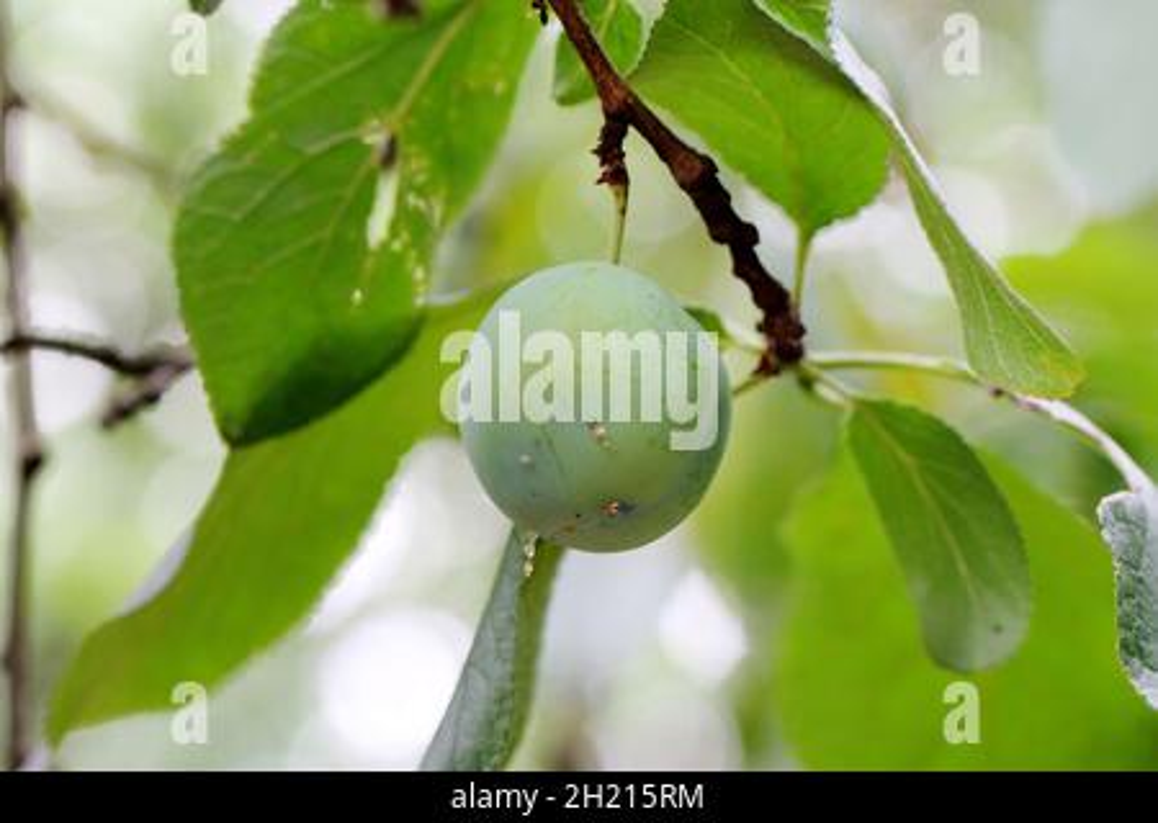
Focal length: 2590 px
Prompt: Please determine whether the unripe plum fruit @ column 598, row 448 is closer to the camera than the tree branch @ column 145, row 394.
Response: Yes.

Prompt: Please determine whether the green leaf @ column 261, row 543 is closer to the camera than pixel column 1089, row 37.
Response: Yes.

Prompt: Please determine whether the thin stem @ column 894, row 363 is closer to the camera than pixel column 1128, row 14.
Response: Yes.

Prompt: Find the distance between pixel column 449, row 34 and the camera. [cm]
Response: Roughly 33.8 cm from the viewpoint.

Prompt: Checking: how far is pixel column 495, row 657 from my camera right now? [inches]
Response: It's roughly 11.6 in from the lens.

